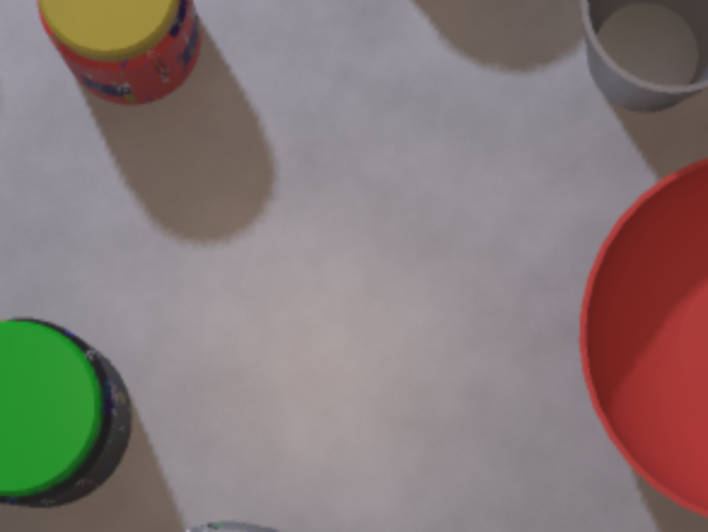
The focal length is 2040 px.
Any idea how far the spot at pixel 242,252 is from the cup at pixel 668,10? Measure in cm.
24.1
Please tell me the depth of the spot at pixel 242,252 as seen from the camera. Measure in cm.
99.4
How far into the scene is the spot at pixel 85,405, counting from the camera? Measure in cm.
88.9
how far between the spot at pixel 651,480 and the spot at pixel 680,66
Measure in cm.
21.2
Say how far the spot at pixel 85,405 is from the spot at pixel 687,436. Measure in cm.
28.6
